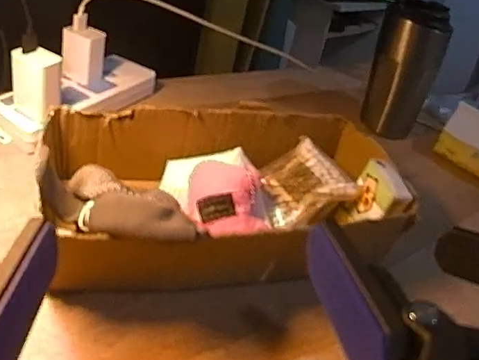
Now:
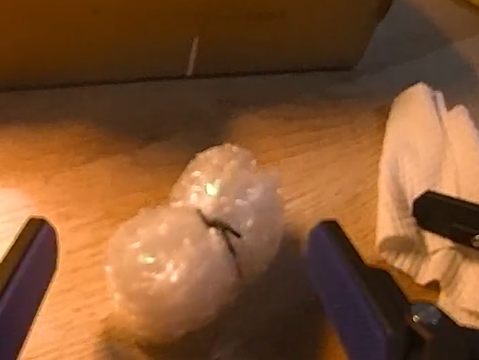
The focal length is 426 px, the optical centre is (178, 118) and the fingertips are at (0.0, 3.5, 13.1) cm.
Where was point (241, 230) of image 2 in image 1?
out of view
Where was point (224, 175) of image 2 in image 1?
out of view
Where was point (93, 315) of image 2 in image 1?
out of view
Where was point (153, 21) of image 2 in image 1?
[247, 257]
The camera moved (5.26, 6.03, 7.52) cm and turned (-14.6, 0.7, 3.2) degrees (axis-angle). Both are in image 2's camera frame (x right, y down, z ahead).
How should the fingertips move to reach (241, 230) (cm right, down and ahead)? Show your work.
In image 1: out of view, so can't triangulate
Depth by eye ≈ 12.0 cm
Right of the camera = (x - centre x) · depth / focal length = (241 - 178) · 12.0 / 426 = 1.8 cm
Down from the camera = (y - centre y) · depth / focal length = (230 - 118) · 12.0 / 426 = 3.2 cm
From the fingertips = (right, down, depth) - fingertips = (1.8, 3.2, 12.0) - (0.0, 3.5, 13.1) = (1.8, -0.3, -1.1) cm
Would the fingertips close on that exact spot? yes
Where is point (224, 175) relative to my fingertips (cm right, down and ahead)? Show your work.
In image 1: out of view, so can't triangulate
Depth by eye ≈ 12.9 cm
Right of the camera = (x - centre x) · depth / focal length = (224 - 178) · 12.9 / 426 = 1.4 cm
Down from the camera = (y - centre y) · depth / focal length = (175 - 118) · 12.9 / 426 = 1.7 cm
From the fingertips = (right, down, depth) - fingertips = (1.4, 1.7, 12.9) - (0.0, 3.5, 13.1) = (1.4, -1.8, -0.2) cm
Would the fingertips close on that exact spot? maybe
